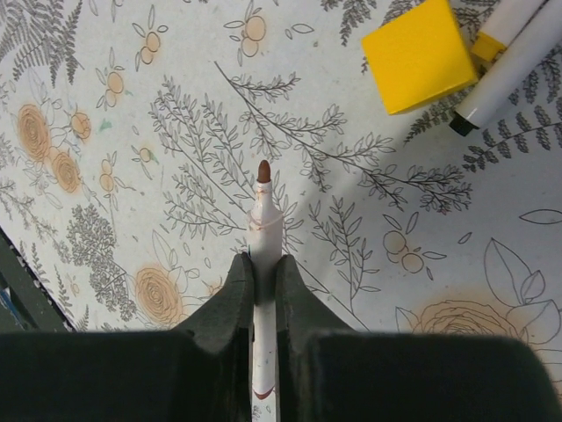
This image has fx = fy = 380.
Prompt: How far is the white pen barrel at (264, 221) to the surface at (532, 228)? Answer in cm.
Response: 8.9 centimetres

Prompt: Give the depth of the yellow cap at (417, 54) relative to the camera. Answer in cm.
Response: 11.0 centimetres

Prompt: Length of the straight line joining the surface at (420, 149) and the yellow cap at (417, 54)? Answer in cm.
Response: 3.9 centimetres

Prompt: Could you estimate how far the surface at (532, 228) is from the camera? Answer in cm.
Response: 12.8 centimetres

